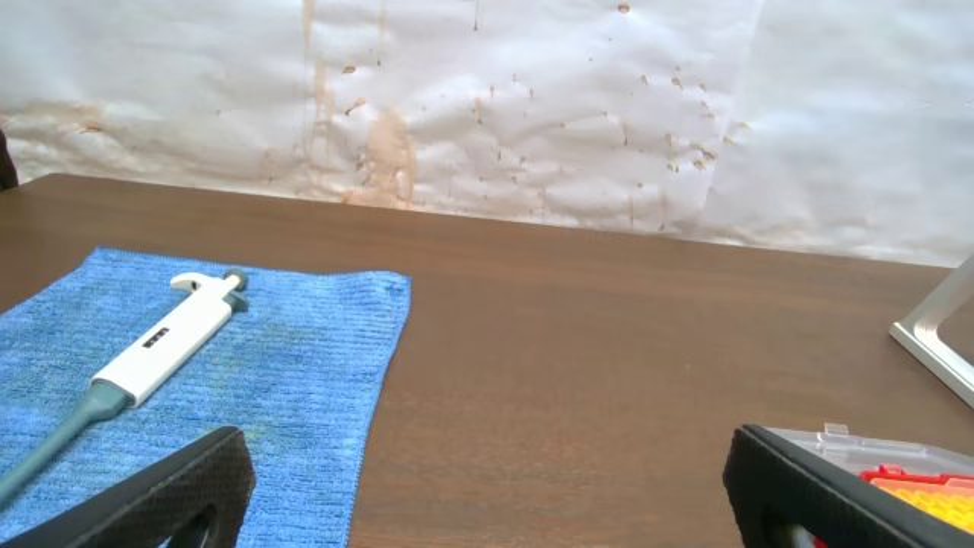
To line the gripper up with the pipette located at [149, 360], it needs to move 22.2 centimeters to the left.
To line the gripper up with the cloth located at [282, 378], it needs to move 14.7 centimeters to the left.
Along where the gripper points, the separation between its tips and the pipette located at [149, 360] is 17.3 centimeters.
Moving straight along its axis, the tool tip reaches the level of the cloth located at [282, 378] after 19.2 centimeters.
